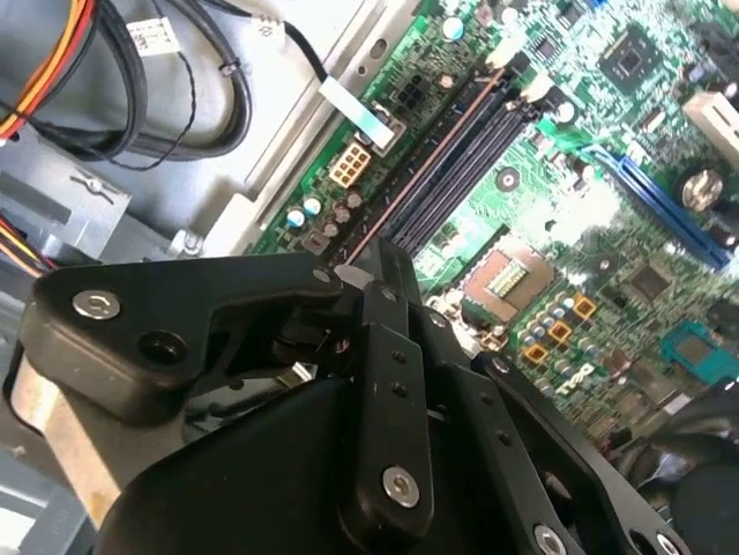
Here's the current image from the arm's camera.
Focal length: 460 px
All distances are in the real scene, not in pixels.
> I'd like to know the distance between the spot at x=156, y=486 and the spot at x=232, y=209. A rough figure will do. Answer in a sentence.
A string stretched from the spot at x=156, y=486 to the spot at x=232, y=209 would measure 18 cm.
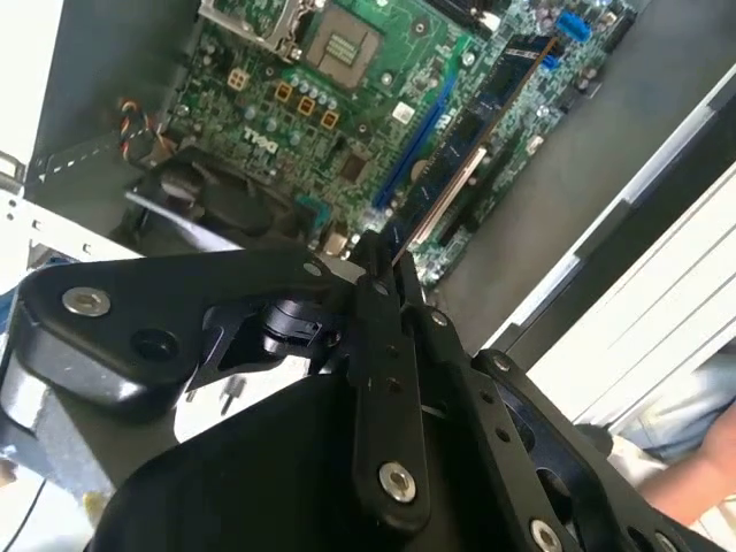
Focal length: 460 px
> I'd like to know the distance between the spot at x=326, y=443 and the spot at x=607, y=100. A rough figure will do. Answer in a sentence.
A string stretched from the spot at x=326, y=443 to the spot at x=607, y=100 would measure 30 cm.
